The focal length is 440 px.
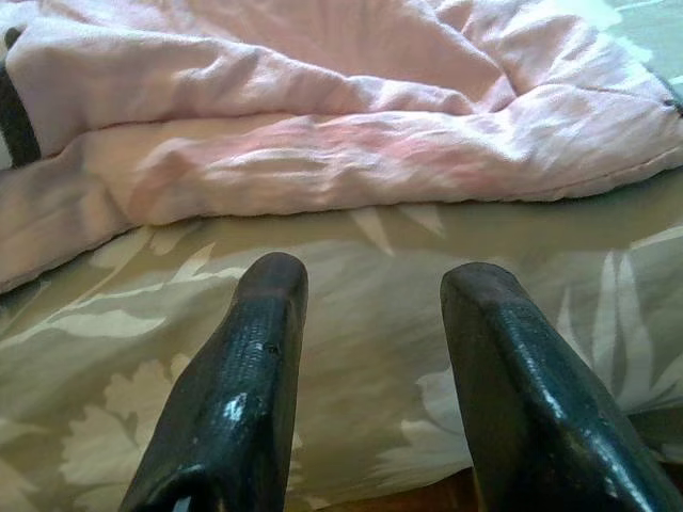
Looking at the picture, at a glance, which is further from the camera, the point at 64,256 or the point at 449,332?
the point at 64,256

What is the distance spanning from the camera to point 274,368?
0.197 feet

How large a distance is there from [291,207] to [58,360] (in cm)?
11.5

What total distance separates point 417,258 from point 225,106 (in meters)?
0.100

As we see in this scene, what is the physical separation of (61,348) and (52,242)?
45 mm

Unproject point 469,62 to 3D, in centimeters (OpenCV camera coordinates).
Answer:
(5.4, -8.3, 18.0)

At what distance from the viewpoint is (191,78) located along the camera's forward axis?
17.1 cm

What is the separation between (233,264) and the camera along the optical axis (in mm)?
175

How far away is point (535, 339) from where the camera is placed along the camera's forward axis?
0.065 metres

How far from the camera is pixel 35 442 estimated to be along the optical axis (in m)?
0.177

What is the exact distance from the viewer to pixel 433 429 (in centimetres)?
17.3

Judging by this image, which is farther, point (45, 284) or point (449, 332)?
point (45, 284)

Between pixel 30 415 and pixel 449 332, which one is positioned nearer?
pixel 449 332

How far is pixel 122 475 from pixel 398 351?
0.420 feet

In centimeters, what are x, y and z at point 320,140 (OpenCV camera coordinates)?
(-0.9, -4.6, 17.0)

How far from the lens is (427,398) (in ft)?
0.558

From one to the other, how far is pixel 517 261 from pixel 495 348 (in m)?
0.107

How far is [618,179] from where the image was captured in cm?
15.6

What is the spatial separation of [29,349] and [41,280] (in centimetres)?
3.0

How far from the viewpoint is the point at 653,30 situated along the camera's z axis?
20.0 cm

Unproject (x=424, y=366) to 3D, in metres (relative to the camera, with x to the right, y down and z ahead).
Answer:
(0.032, 0.044, 0.168)
